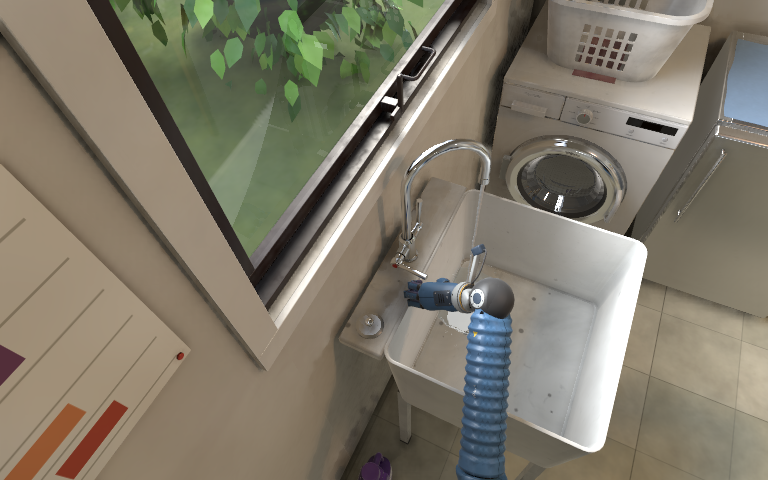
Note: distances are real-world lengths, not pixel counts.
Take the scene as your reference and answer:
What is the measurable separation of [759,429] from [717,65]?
133.4 cm

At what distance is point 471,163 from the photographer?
6.420ft

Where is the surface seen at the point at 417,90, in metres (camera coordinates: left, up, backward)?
(-0.081, 0.360, -1.146)

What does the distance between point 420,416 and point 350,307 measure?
86.2 cm

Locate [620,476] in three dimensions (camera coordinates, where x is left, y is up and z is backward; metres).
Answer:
(-0.831, -0.831, -1.671)

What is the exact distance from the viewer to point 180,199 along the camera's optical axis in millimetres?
501

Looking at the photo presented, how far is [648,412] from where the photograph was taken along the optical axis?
1787 millimetres

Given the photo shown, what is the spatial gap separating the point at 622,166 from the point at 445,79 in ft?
2.876

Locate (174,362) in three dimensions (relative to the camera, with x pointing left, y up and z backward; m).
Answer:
(0.263, -0.154, -0.598)

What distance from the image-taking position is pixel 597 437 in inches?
38.57

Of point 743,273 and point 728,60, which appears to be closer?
point 728,60

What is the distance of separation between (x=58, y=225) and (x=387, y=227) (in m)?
0.877

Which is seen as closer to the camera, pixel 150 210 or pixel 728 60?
pixel 150 210

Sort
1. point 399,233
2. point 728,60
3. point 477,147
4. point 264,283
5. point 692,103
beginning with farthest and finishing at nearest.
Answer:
point 728,60
point 692,103
point 399,233
point 477,147
point 264,283

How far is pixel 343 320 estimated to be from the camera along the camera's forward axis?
3.801 feet

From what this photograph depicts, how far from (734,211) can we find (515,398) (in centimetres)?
102.2

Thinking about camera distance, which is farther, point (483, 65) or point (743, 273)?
point (743, 273)

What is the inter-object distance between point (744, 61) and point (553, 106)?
0.649 meters

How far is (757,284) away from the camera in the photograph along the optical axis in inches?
70.85

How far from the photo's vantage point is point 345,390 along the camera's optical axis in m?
1.386

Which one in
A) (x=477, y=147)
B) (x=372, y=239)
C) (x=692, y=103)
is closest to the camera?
(x=477, y=147)

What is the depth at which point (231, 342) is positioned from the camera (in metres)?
0.720

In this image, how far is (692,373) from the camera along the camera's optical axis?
185.9cm
